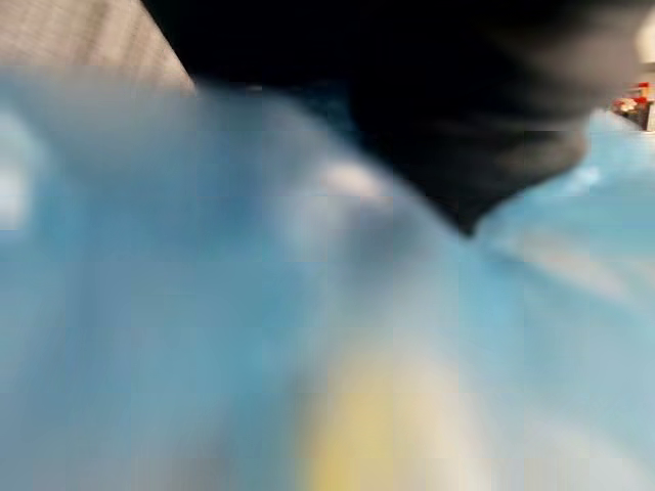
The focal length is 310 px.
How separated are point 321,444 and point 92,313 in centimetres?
6.5

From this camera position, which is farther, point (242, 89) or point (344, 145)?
point (242, 89)

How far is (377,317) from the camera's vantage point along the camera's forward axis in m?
0.08

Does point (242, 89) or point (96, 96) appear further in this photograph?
point (242, 89)

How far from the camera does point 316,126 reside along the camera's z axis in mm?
84

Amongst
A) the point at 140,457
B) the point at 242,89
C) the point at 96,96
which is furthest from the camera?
the point at 242,89

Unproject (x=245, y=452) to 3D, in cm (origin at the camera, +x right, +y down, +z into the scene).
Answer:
(-2.1, 4.5, 7.0)

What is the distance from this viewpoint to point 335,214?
7.8 cm

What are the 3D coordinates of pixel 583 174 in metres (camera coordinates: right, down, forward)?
(0.073, -0.023, 0.091)

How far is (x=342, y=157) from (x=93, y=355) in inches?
3.02

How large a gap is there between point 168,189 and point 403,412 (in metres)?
0.08

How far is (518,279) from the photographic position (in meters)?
0.08

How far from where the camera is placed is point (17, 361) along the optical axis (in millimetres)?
71

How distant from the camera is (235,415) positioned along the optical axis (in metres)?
0.07

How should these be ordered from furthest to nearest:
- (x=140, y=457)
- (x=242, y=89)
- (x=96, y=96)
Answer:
1. (x=242, y=89)
2. (x=96, y=96)
3. (x=140, y=457)

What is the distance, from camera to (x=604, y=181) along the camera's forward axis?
9.4cm

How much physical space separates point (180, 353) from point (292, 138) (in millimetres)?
62

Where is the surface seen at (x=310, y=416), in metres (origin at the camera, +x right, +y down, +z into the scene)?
(-0.006, 0.039, 0.073)

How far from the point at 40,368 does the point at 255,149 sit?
7.4 centimetres

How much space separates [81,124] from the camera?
0.09m

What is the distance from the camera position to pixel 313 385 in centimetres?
7.3

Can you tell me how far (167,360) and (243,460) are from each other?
1.13 inches
